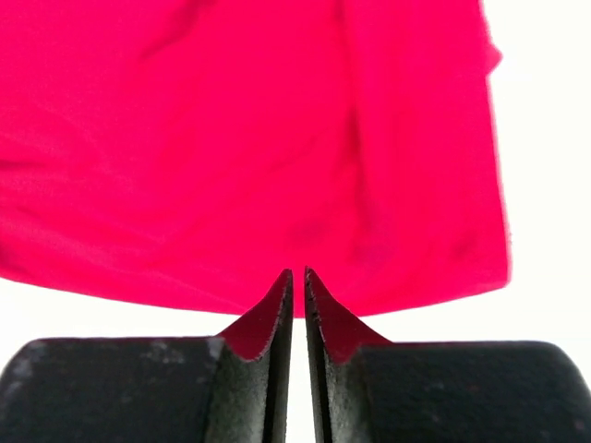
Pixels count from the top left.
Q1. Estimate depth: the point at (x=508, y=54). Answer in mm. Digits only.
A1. 172

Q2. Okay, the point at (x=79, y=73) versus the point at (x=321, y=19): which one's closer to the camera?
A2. point at (x=321, y=19)

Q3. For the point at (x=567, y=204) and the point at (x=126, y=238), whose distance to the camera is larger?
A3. point at (x=126, y=238)

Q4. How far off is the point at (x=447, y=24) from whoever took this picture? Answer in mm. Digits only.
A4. 172

